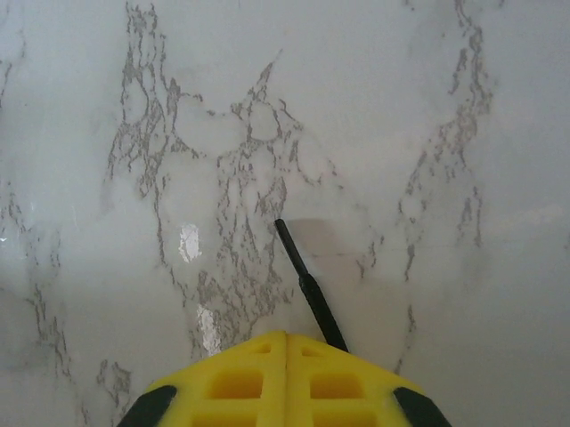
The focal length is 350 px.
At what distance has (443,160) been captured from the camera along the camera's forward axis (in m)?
0.091

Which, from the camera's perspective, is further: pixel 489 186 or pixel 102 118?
pixel 102 118

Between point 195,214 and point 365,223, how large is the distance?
0.163 feet

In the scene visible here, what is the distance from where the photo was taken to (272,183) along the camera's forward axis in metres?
0.101

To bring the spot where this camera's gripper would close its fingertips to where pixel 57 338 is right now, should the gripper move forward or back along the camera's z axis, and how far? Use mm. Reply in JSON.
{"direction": "forward", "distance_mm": 19}

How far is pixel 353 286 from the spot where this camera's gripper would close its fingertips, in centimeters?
2.5

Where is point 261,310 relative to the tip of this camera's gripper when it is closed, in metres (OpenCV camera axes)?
(-0.007, -0.010, 0.005)

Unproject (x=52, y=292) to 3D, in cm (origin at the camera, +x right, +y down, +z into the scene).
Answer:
(-7.6, 2.5, 11.4)

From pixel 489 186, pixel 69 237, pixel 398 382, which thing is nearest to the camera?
pixel 398 382

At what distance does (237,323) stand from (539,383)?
76 millimetres

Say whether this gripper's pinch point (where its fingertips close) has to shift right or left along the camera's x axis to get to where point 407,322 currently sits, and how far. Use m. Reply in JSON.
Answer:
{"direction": "right", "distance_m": 0.031}

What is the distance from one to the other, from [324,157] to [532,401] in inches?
3.07

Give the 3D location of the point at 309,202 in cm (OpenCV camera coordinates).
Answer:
(0.7, -0.4, 9.8)

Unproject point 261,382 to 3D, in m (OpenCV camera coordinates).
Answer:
(-0.005, 0.033, 0.069)

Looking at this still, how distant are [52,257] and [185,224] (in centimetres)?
5.0

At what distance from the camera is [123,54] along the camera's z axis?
0.383 ft

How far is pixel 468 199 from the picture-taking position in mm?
89

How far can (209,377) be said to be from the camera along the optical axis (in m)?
0.069

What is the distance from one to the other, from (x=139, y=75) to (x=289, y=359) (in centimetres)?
10.0

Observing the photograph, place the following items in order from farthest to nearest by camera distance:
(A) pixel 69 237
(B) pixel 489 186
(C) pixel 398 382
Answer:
(A) pixel 69 237 > (B) pixel 489 186 > (C) pixel 398 382

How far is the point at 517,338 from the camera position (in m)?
0.083

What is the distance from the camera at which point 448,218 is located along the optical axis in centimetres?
9.0

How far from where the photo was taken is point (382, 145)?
0.095 metres

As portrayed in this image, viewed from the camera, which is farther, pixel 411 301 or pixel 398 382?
pixel 411 301

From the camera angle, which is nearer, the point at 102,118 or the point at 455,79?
the point at 455,79

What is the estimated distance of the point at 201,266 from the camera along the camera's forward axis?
103 millimetres
